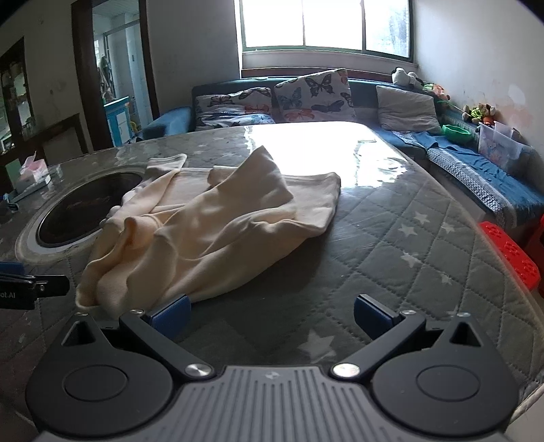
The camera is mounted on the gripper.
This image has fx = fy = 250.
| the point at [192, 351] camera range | 5.9 in |
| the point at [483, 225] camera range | 21.6 in |
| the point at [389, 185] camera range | 13.1 in |
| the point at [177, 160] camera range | 16.0 in |
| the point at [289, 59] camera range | 86.2 in |
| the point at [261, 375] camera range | 2.2 in |
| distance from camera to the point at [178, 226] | 7.9 in |
